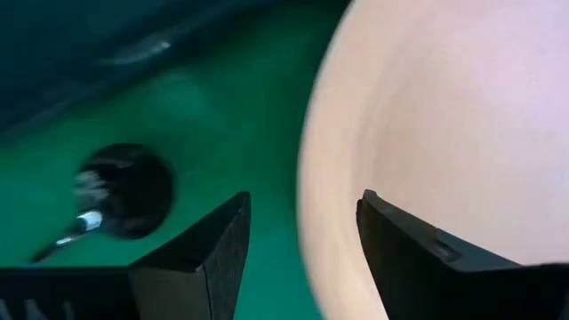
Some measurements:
Q: Distance between end-effector fingertips and the peach plate located at 444,106?
a: 15 centimetres
b: 9 centimetres
c: 24 centimetres
A: b
